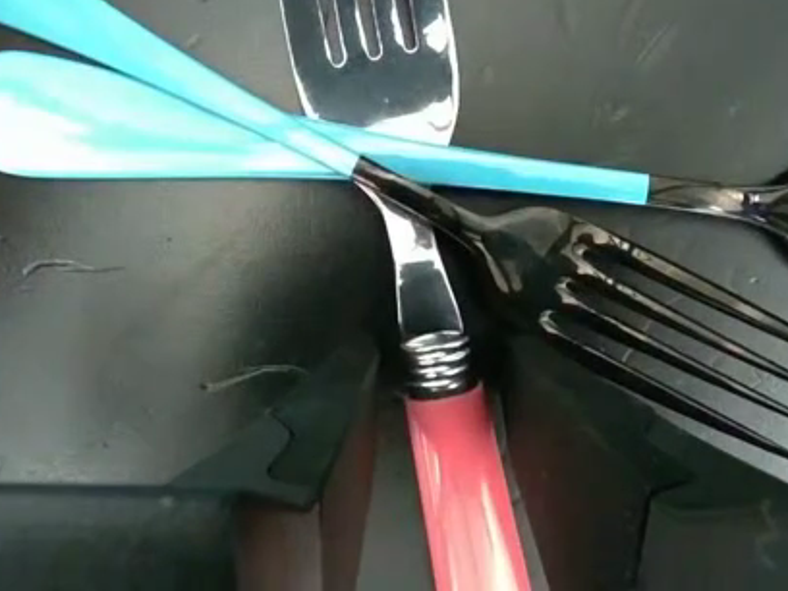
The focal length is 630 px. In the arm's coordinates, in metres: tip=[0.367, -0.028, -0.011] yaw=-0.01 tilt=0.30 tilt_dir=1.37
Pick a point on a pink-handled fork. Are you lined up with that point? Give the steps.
Pink-handled fork: at (422, 309)
Where the gripper would land: (436, 359)
Gap right in the picture ~ -0.003 m
Gap up in the picture ~ 0.010 m
Picture right, in the arm's axes = (cos(yaw), sin(yaw)) = (cos(-0.01), sin(-0.01)) = (1.000, -0.010)
Picture up, in the arm's axes = (-sin(yaw), cos(yaw)) = (0.010, 1.000)
Move = gap right * picture right + gap up * picture up = -0.003 * (1.000, -0.010) + 0.010 * (0.010, 1.000) = (-0.003, 0.010) m
New position = tip + move = (0.367, -0.028) + (-0.003, 0.010) = (0.364, -0.018) m
Distance to move = sqrt((-0.003)**2 + 0.010**2) = 0.010 m
Lined up (within 0.02 m)? 0.010 < 0.02, so yes
